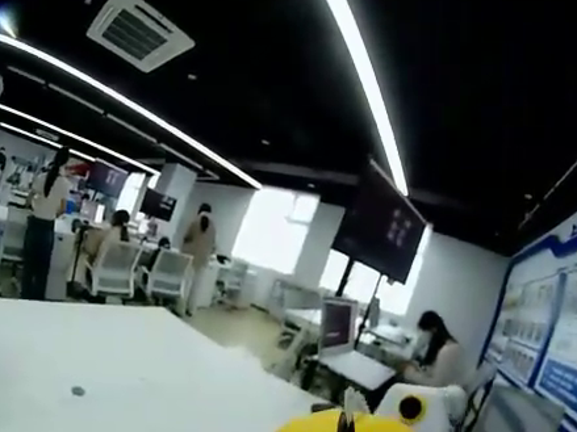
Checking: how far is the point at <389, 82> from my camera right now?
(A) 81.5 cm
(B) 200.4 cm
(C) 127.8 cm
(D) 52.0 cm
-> B
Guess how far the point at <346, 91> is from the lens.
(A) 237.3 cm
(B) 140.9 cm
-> A
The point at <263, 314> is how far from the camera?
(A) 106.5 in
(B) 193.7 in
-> B
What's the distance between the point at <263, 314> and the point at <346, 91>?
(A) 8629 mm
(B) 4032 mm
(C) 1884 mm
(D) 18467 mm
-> B
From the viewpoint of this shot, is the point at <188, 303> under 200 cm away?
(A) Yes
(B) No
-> B
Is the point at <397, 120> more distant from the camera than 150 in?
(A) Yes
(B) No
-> B
